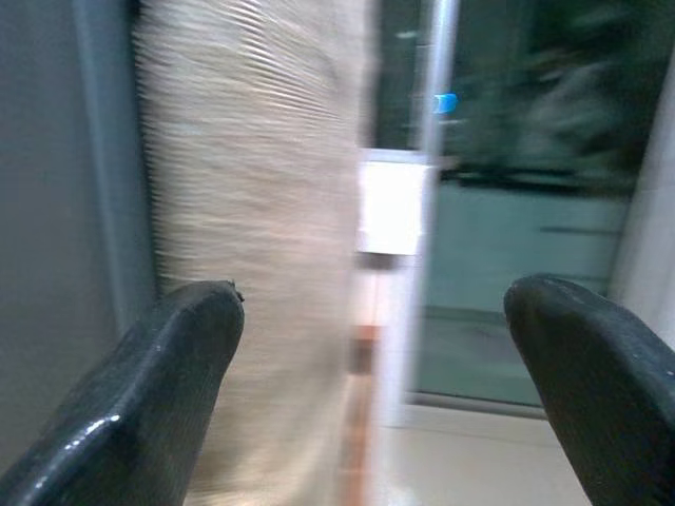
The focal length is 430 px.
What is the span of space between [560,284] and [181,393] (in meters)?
0.077

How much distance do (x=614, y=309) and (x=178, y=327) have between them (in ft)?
0.244

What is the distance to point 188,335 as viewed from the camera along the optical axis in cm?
7.2

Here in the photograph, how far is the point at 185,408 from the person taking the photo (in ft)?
0.229

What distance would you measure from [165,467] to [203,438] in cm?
1.7

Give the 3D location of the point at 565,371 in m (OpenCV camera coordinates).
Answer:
(0.040, 0.021, 0.076)

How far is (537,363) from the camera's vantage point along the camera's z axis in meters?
0.084

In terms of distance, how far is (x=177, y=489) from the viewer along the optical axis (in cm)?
7.1

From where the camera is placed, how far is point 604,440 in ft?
0.223

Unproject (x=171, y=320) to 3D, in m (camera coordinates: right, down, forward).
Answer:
(-0.028, 0.011, 0.071)

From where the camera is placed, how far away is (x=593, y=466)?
7.0 centimetres

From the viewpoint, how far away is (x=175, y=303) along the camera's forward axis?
7.7 centimetres

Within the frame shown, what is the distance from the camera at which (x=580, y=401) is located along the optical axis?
0.238 ft

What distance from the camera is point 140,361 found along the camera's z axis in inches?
2.43

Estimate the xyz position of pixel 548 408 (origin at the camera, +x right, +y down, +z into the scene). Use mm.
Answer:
(39, 29, 81)

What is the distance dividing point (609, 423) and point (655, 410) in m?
0.012

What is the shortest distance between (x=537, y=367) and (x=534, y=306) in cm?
1.3
